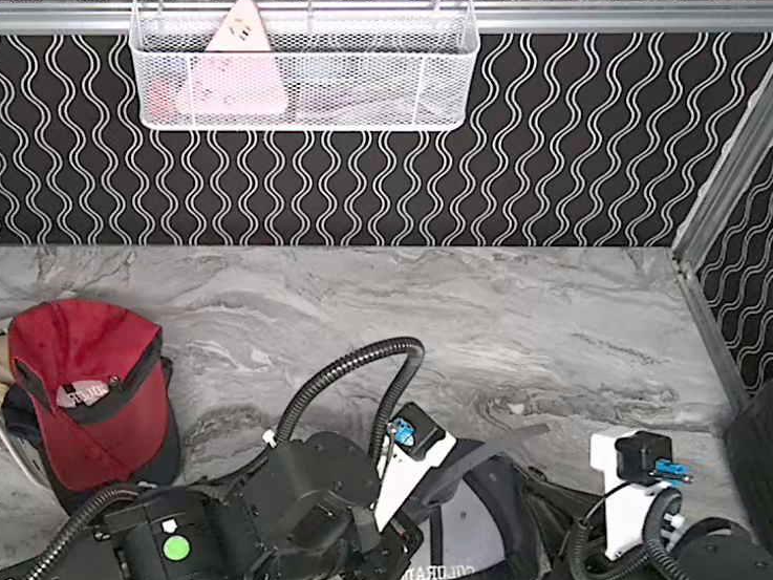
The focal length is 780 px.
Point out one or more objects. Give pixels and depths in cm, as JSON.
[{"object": "red and black cap", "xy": [92, 383], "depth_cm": 95.3}]
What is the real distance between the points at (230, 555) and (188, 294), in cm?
71.5
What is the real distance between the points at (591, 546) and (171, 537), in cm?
31.4
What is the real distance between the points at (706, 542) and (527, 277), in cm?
76.1
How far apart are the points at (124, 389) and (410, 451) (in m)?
0.482
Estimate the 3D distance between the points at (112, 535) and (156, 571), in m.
0.036
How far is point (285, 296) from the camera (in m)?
1.175
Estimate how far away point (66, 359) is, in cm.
94.9
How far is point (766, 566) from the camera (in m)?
0.473
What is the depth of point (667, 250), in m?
1.256
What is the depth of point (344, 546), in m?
0.554
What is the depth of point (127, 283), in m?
1.191
